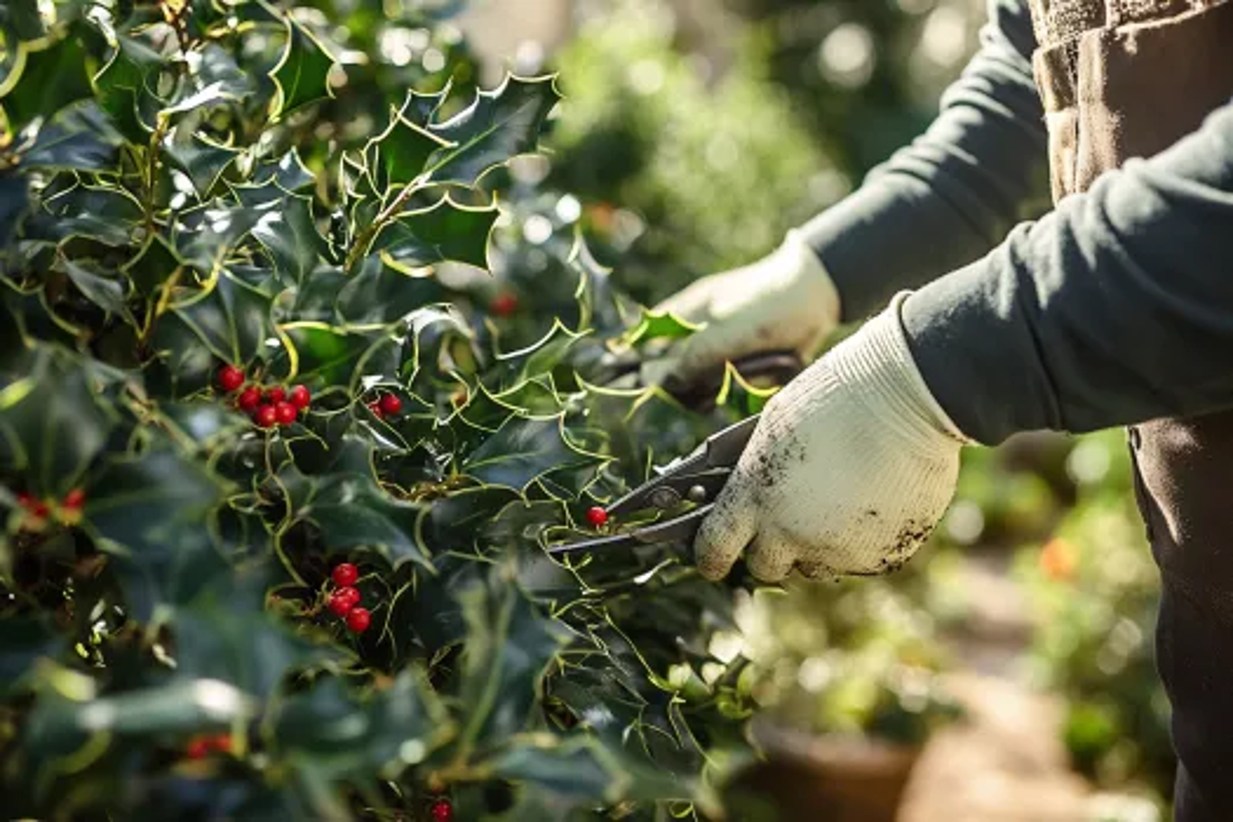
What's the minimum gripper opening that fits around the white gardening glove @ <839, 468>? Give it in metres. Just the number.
0.110
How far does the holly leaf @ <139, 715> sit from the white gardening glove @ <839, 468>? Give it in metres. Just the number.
0.462
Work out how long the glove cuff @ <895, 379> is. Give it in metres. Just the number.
0.074
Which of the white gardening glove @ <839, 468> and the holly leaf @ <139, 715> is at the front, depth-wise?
holly leaf
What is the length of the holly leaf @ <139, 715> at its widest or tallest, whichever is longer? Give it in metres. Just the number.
0.082
